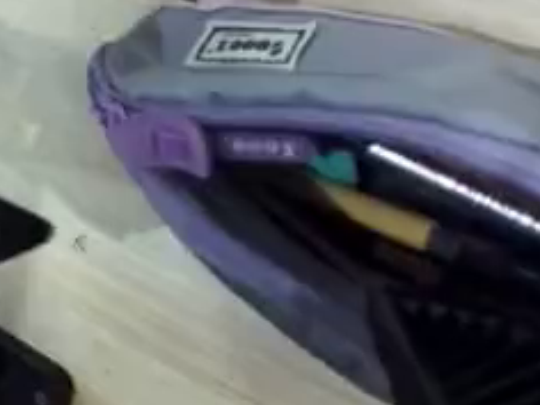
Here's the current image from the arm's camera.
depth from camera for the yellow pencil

That's 0.257 m.

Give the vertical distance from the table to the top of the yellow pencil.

Its top is 0.045 m up.

